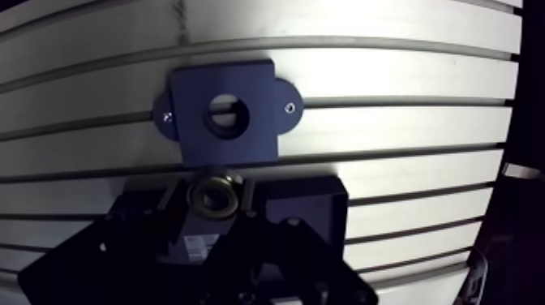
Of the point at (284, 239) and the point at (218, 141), the point at (218, 141) is lower.
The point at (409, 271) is 0.000 m above the table.
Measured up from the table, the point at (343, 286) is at 0.178 m.
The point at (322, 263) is 0.165 m above the table.
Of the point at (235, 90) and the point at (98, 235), the point at (235, 90) is lower.
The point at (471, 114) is 0.000 m above the table.
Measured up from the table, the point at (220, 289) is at 0.180 m.
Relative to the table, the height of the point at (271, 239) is 0.142 m.
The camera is 0.241 m above the table.
